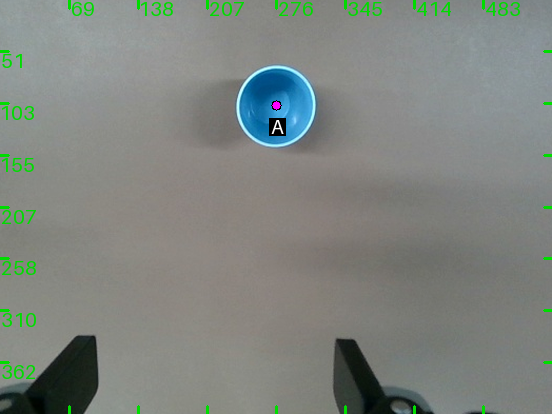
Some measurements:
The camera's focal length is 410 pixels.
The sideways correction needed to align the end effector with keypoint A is 5.2 centimeters right.
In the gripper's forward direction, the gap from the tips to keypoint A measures 35.6 centimeters.
